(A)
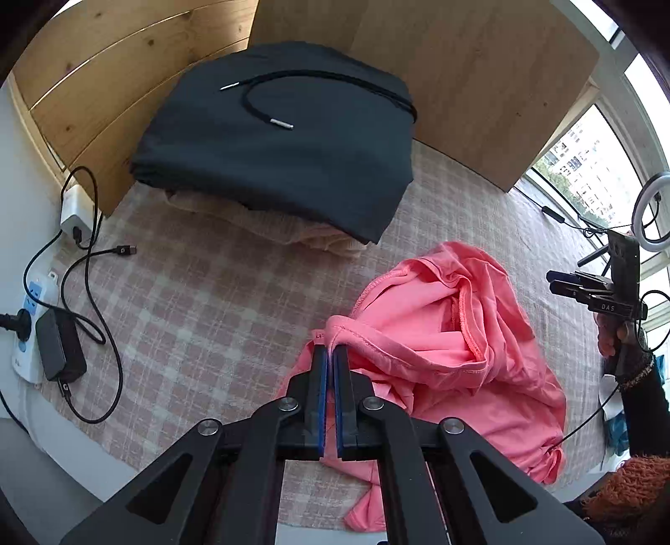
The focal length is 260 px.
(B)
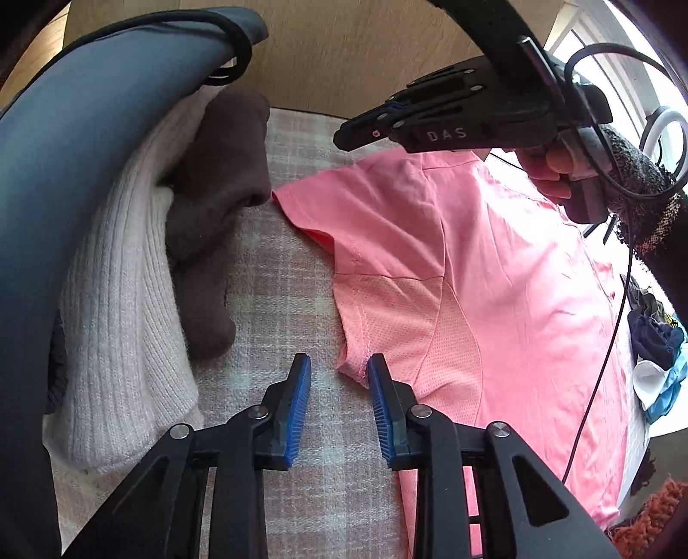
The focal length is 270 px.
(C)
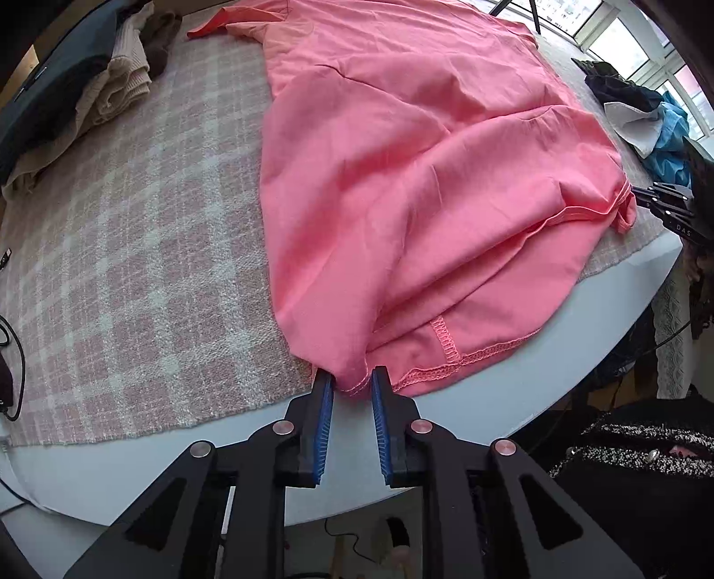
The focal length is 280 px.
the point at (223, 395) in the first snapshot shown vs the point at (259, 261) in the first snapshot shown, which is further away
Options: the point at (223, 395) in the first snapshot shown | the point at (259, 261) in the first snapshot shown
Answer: the point at (259, 261) in the first snapshot shown
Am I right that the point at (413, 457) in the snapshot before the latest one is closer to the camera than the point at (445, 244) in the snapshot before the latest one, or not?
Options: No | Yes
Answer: Yes
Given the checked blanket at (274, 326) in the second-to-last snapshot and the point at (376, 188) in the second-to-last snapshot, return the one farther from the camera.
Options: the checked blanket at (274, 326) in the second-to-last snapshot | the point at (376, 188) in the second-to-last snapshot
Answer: the point at (376, 188) in the second-to-last snapshot
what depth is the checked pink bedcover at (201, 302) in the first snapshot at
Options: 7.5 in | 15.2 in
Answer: 7.5 in
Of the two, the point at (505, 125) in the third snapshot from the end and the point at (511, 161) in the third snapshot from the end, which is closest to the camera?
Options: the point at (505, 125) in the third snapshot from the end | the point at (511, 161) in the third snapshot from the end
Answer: the point at (505, 125) in the third snapshot from the end
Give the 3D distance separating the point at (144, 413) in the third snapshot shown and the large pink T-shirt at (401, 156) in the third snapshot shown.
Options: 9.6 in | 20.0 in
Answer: 9.6 in
